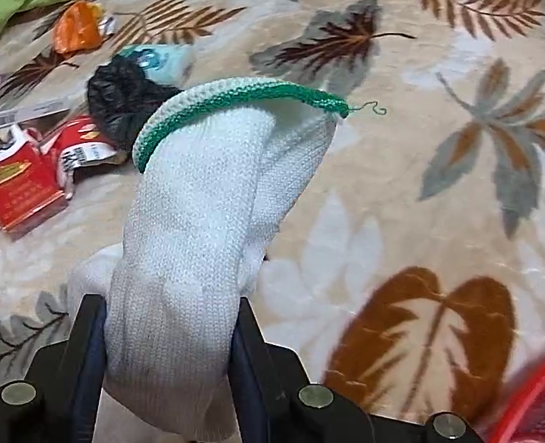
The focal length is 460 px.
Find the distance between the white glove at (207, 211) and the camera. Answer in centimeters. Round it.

Close to 11 centimeters.

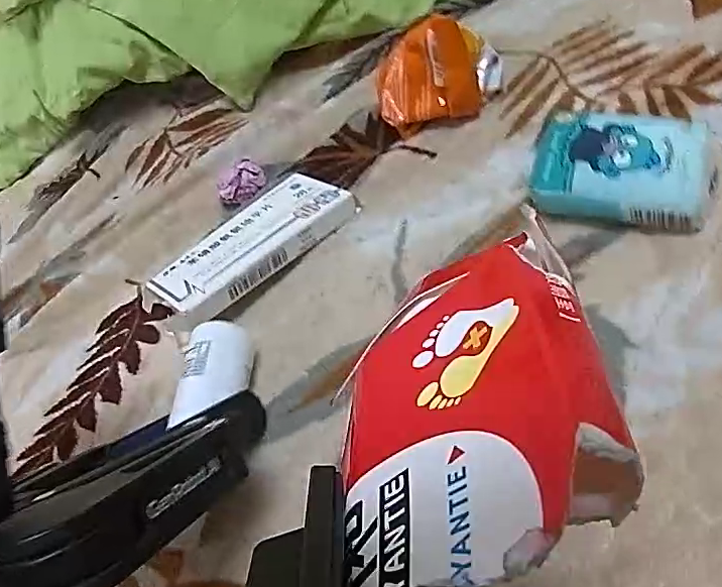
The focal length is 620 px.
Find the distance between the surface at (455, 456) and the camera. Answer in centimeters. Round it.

Close to 9 centimeters.

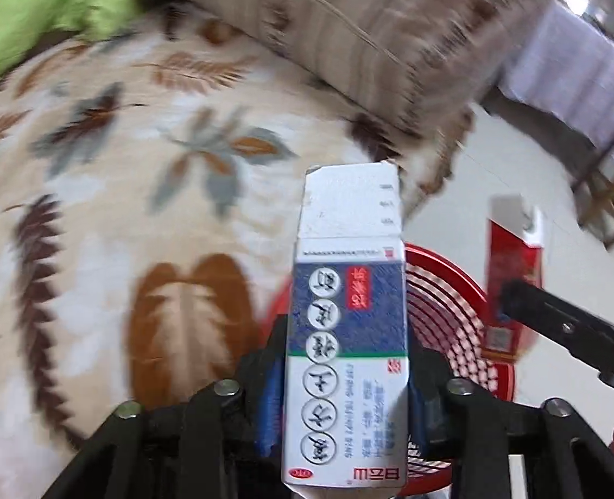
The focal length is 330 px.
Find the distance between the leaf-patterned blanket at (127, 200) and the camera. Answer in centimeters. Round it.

Close to 26 centimeters.

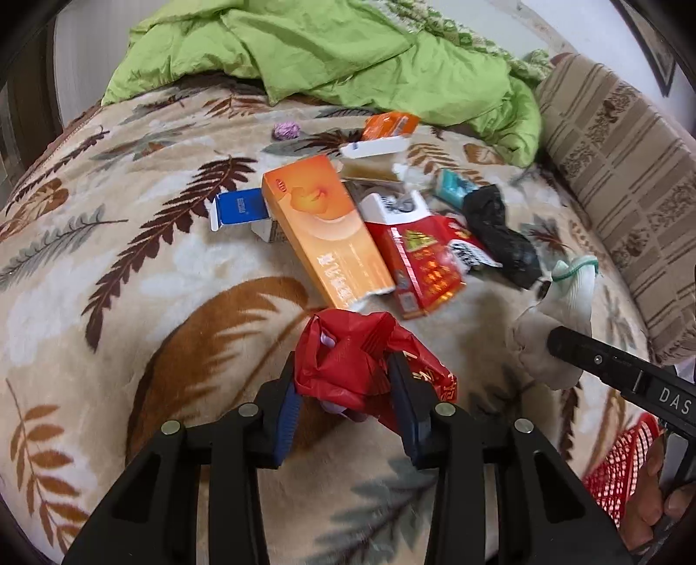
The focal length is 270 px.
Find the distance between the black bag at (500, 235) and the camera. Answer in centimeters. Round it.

Close to 21 centimeters.

